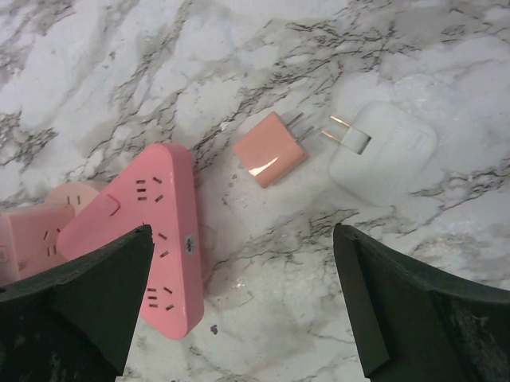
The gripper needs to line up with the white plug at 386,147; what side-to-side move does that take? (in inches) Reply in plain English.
The arm's lateral step to align the jaws with the white plug at 386,147 is 3.8 inches right.

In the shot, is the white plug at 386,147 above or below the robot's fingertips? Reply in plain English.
In the shot, the white plug at 386,147 is above the robot's fingertips.

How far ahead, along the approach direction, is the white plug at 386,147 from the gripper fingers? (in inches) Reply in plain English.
Along the gripper's pointing direction, the white plug at 386,147 lies ahead of the fingertips by 3.2 inches.

